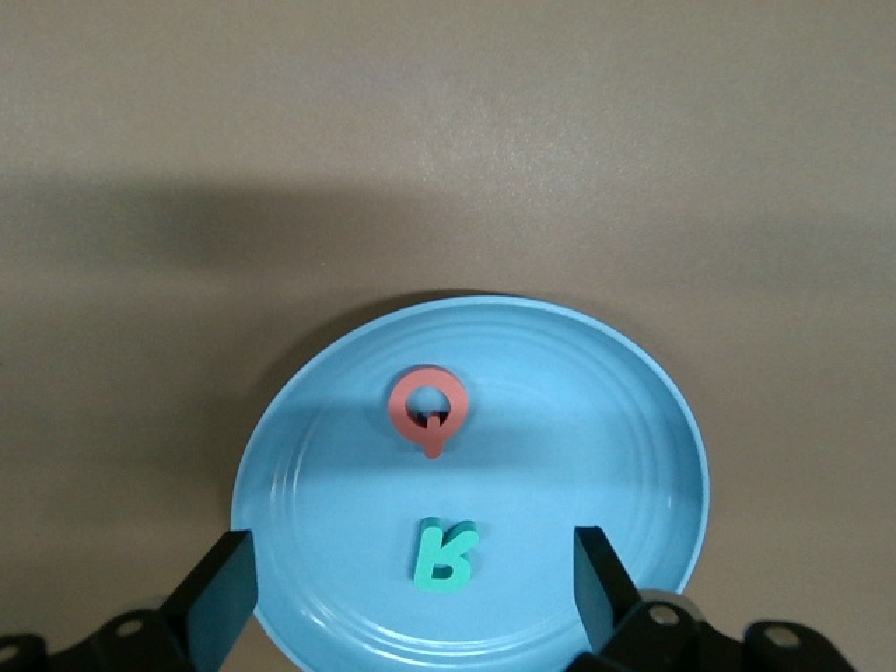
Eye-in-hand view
camera to the blue plate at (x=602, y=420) distance pls
Answer:
23.5 cm
How much higher or lower than the tool line is the blue plate, as seen by the wrist camera?
Answer:
1.6 cm up
left/right distance from the fingertips to the blue plate
Answer:
7.7 cm to the right
